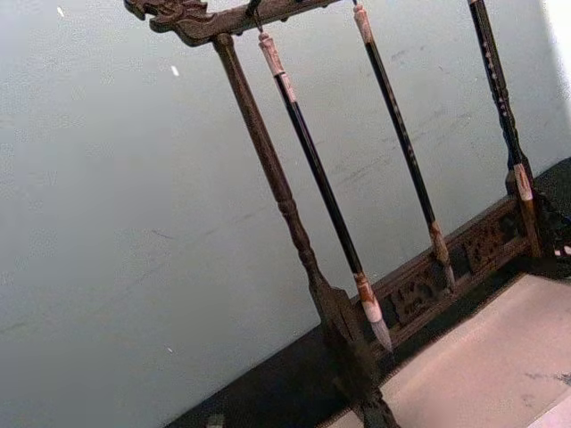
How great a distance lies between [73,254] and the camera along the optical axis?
13.66 inches

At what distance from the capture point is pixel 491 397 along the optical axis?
293 millimetres

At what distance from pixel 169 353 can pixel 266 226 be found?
6.85 inches

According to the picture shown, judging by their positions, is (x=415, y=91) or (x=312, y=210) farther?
(x=415, y=91)

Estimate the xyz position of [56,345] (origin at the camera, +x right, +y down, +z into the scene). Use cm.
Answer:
(-22.8, 13.5, 34.4)

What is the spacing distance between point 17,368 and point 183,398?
0.533 ft

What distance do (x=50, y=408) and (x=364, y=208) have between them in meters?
0.404

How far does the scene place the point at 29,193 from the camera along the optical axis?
13.13 inches

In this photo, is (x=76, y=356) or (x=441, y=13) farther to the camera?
(x=441, y=13)

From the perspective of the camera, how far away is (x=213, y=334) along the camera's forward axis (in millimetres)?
394

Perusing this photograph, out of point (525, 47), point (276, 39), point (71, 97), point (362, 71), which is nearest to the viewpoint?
point (71, 97)

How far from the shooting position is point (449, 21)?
494 millimetres

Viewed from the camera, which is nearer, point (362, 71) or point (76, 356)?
point (76, 356)

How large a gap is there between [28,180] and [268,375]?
0.318m

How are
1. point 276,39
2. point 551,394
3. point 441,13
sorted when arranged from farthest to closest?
1. point 441,13
2. point 276,39
3. point 551,394

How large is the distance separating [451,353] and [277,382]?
185 millimetres

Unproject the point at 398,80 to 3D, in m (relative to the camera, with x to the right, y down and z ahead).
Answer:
(0.149, -0.172, 0.469)

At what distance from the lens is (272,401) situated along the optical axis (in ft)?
1.206

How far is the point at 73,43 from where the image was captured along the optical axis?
1.125ft

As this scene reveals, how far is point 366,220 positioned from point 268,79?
21.3cm

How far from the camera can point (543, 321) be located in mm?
335

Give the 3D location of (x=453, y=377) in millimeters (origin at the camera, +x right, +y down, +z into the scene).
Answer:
(152, 155, 319)

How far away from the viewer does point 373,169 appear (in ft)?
1.504
